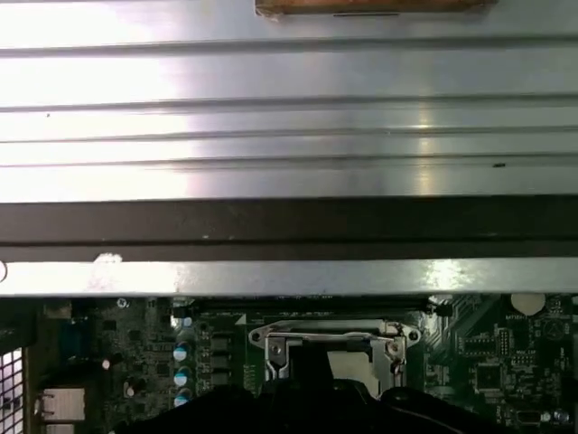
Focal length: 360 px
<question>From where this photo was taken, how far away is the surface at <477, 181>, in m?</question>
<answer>0.247 m</answer>
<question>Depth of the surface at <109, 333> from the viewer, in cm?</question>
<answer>21.8 cm</answer>
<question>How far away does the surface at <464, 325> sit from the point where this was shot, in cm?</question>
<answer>21.4 cm</answer>
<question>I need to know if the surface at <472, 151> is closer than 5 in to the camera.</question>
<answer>no</answer>
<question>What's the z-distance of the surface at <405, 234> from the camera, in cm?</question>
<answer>6.6 cm</answer>
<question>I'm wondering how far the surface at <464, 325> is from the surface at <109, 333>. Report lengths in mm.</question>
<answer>216 mm</answer>
